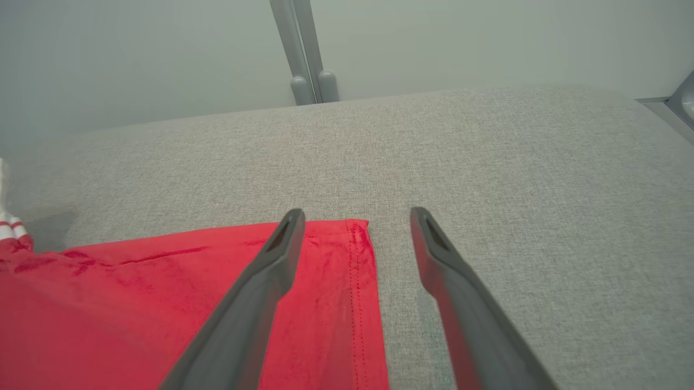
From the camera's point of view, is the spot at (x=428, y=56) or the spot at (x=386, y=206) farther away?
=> The spot at (x=428, y=56).
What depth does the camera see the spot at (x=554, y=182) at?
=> About 21.4 cm.
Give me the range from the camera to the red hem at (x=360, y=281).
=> About 17.3 cm.
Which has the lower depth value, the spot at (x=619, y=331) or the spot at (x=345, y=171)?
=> The spot at (x=619, y=331).
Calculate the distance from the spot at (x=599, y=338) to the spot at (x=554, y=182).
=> About 11.7 cm.
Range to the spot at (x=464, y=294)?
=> About 7.1 cm.
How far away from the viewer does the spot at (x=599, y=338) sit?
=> About 14.8 cm.
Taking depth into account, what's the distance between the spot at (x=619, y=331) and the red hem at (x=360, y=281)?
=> About 15.6 cm.
